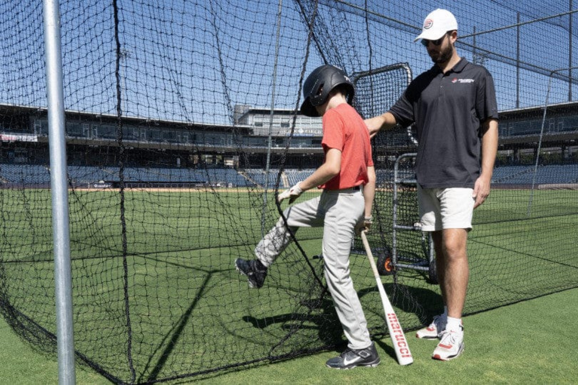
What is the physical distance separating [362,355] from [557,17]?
8524mm

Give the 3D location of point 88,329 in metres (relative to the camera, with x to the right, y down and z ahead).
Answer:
(-1.48, 1.01, 3.53)

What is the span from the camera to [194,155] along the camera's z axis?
10.6 meters

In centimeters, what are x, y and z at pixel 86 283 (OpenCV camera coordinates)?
(-213, 95, 501)

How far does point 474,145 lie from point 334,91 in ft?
3.34

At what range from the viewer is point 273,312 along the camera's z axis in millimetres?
3918

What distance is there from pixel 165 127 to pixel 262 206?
152 inches

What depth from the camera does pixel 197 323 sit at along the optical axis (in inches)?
143

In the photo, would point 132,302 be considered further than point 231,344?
Yes

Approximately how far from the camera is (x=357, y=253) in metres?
6.09

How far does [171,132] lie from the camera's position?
28.0 feet

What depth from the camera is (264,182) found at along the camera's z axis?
29.6ft

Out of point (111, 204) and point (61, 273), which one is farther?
point (111, 204)

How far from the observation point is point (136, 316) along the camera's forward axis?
382 cm

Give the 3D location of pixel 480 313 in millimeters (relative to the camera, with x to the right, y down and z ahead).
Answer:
(1568, 989, 3908)

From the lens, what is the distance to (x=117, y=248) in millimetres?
7266

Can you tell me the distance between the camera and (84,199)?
60.3ft

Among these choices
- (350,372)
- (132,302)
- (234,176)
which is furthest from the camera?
(234,176)

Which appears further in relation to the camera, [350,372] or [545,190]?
[545,190]

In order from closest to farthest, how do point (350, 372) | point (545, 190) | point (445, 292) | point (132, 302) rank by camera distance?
1. point (350, 372)
2. point (445, 292)
3. point (132, 302)
4. point (545, 190)

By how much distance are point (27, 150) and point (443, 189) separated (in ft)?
17.9

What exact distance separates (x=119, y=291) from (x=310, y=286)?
1915 mm

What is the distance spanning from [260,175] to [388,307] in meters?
6.02
